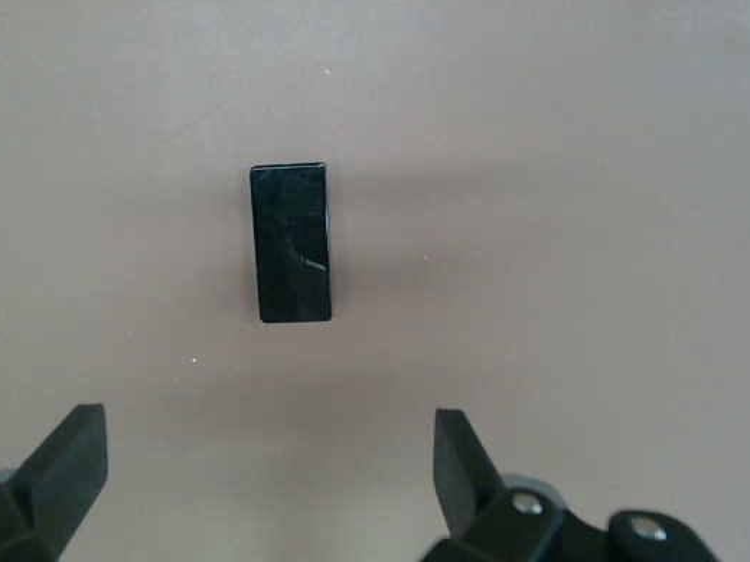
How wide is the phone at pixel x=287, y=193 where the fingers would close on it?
6.9 centimeters
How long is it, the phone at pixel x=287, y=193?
15.7 centimeters
